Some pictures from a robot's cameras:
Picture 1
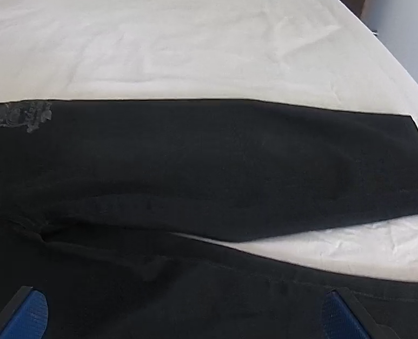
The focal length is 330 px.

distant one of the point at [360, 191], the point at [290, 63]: The point at [290, 63].
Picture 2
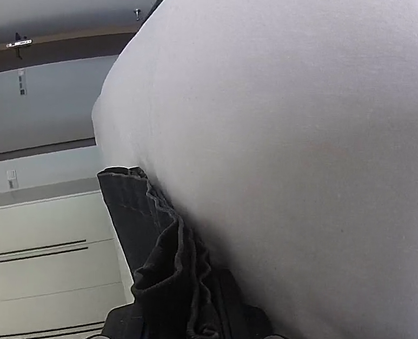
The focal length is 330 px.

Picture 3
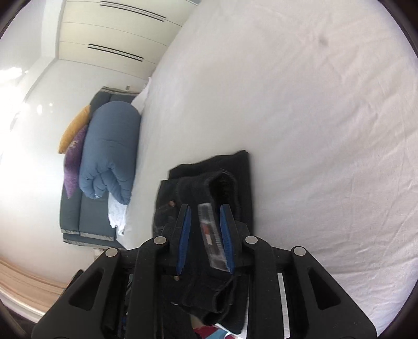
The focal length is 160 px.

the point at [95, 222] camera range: 1.590 m.
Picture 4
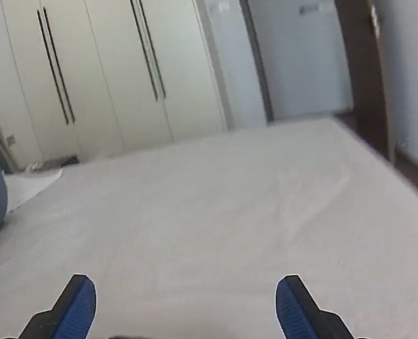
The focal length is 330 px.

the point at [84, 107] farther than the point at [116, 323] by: 2.451 m.
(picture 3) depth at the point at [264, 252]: 0.069 m.
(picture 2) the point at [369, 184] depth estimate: 0.070 m.
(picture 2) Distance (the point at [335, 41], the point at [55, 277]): 3.253 m.
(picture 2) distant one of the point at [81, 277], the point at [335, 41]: The point at [81, 277].
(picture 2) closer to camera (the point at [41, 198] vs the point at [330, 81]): The point at [330, 81].
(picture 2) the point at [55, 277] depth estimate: 2.785 m.
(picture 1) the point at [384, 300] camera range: 0.271 m.
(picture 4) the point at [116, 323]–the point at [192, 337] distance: 0.140 m.
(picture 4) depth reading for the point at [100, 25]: 2.644 m.
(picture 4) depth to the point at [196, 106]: 2.846 m.
